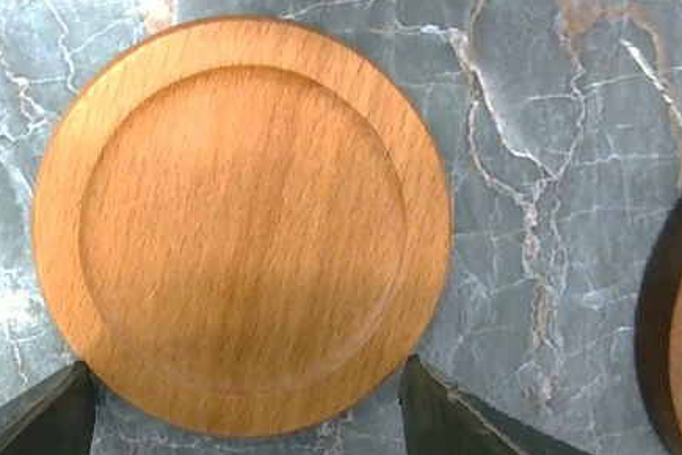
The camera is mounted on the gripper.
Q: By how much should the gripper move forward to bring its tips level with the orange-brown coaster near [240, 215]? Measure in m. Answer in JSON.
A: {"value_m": 0.024}
